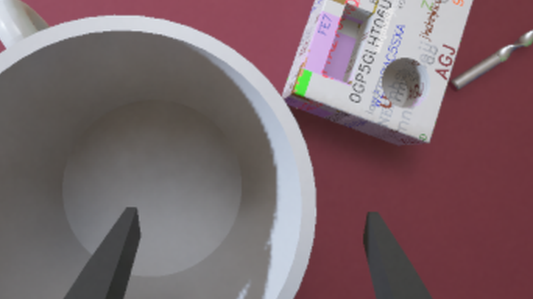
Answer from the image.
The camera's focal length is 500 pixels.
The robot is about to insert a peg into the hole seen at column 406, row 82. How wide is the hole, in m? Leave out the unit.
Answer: 0.02
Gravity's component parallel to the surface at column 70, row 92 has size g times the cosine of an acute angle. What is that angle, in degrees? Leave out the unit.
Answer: 4
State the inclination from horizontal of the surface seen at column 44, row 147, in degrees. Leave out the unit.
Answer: 85
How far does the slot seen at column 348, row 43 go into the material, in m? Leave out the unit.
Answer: 0.02
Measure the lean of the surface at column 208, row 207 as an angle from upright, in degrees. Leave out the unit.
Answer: 90
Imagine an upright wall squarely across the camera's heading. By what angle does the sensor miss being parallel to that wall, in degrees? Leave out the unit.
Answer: 81
